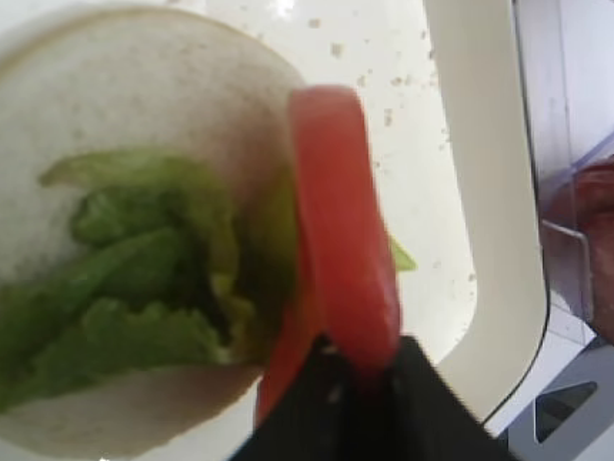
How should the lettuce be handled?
Grip it lightly so the soft leaves don't tear or bruise.
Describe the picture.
A dark gripper holds a red strip, possibly tomato or pepper, over a pale tray with green lettuce on a round, pale piece that looks like bread.
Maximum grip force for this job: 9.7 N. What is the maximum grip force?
The maximum grip force is 9.7 N.
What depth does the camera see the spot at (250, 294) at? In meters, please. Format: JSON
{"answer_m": 0.142}
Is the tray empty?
No, there is food on the tray.
